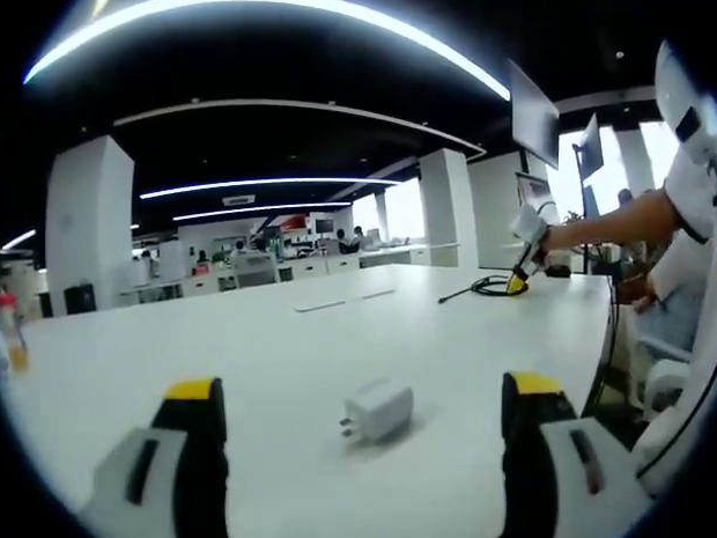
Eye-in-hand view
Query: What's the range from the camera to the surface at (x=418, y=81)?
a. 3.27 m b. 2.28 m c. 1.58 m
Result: b
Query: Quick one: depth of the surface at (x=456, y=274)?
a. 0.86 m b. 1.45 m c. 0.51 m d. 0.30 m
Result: a
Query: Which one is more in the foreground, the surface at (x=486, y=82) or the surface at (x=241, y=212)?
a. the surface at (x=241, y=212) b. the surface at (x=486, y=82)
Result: b
